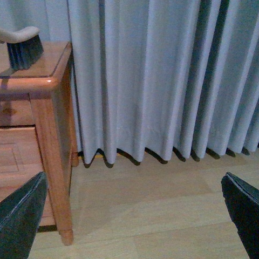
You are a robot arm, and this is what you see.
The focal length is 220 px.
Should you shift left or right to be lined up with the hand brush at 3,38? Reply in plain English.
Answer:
In this image, the hand brush at 3,38 sits on the gripper's left.
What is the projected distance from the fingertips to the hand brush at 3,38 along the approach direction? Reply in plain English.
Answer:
Projected onto the approach axis, the distance from the fingertips to the hand brush at 3,38 comes to 0.314 m.
